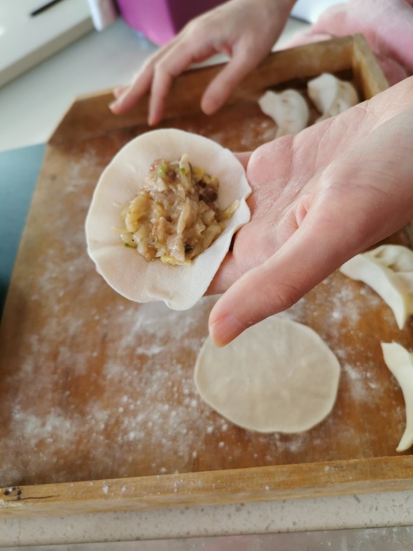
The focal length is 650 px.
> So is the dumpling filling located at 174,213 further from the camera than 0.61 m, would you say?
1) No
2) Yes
1
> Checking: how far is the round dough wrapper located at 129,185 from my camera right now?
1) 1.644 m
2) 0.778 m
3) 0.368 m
3
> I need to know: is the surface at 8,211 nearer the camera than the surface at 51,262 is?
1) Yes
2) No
2
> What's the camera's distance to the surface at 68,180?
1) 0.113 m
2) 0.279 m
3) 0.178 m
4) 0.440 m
4
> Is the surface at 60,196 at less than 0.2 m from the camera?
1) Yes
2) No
2
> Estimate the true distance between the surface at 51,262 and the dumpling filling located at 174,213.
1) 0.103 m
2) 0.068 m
1
